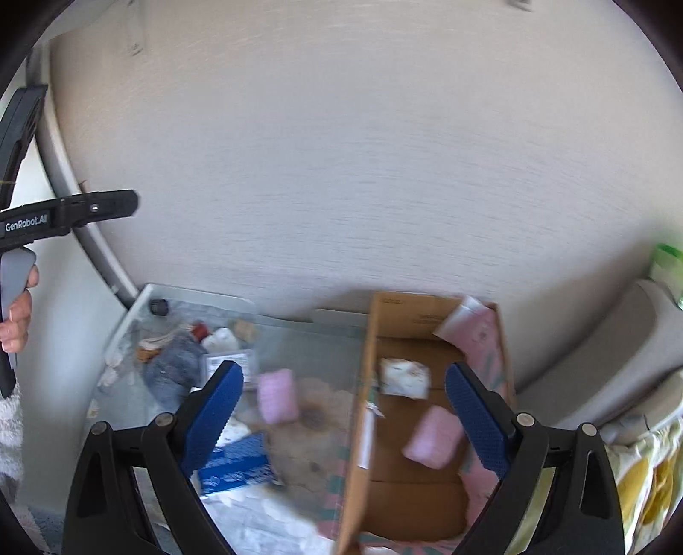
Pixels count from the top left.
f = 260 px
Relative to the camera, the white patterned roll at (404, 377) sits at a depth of 0.288 metres.
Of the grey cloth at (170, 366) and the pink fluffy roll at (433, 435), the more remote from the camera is the grey cloth.
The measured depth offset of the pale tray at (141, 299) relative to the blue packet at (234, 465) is 0.157 metres.
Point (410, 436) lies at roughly 0.258 metres from the camera.
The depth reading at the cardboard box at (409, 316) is 0.319 metres.
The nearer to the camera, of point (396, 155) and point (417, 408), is point (396, 155).
